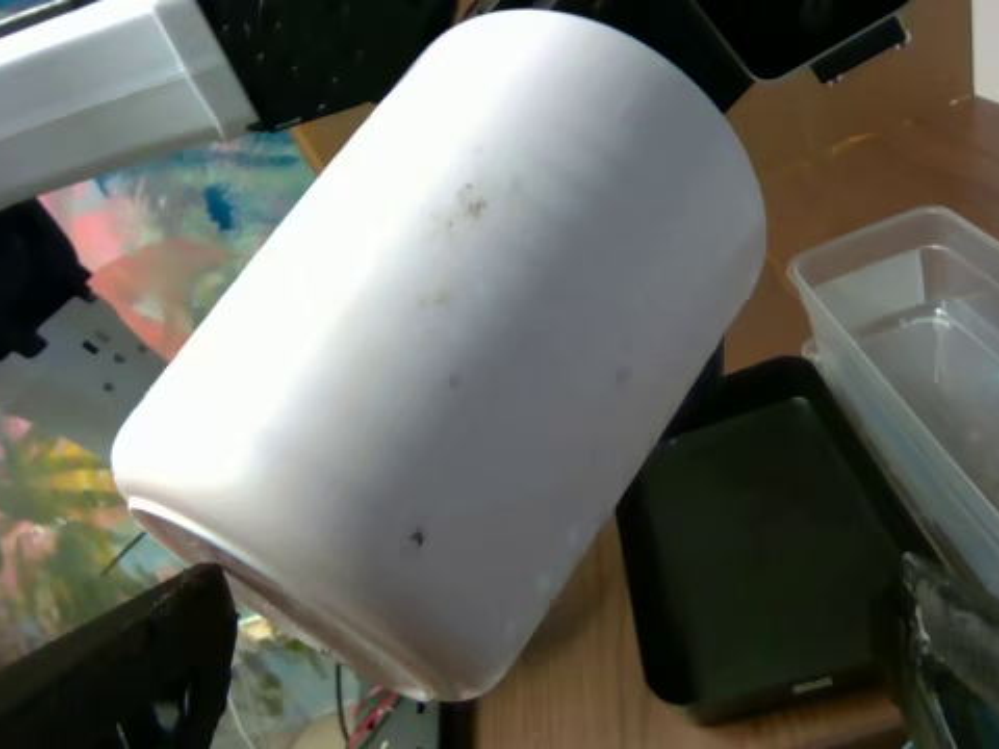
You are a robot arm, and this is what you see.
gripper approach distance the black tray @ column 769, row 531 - 32.7 cm
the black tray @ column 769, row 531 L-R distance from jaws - 16.2 cm to the right
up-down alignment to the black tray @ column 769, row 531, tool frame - 23.8 cm down
